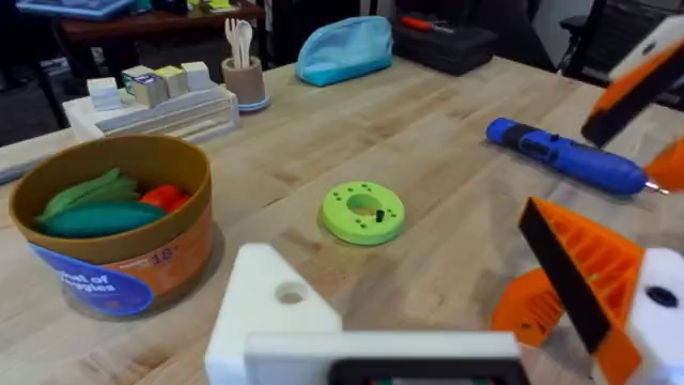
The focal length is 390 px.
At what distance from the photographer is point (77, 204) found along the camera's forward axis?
0.981ft

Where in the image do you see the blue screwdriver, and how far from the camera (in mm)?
(573,157), 503 mm

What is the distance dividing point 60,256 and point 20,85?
3.108 m

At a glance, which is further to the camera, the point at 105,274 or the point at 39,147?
the point at 39,147

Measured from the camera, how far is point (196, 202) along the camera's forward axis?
0.292 meters

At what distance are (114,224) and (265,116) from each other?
0.372m

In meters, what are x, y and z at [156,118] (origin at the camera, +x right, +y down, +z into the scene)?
(-0.233, -0.100, 0.498)

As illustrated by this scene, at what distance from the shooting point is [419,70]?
0.811 m

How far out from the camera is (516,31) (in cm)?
173.9

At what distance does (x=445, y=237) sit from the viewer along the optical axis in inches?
16.45

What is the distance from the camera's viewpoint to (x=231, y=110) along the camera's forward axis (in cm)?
54.9

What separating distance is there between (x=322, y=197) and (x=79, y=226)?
24.9 cm

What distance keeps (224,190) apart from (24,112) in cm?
260.3

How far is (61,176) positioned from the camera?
0.323m

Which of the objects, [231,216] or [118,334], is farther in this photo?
[231,216]

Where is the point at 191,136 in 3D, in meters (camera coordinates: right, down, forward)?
(-0.199, -0.081, 0.526)

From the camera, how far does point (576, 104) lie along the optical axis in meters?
0.726

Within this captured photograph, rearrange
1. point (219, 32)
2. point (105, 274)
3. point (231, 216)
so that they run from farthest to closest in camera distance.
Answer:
point (219, 32) > point (231, 216) > point (105, 274)
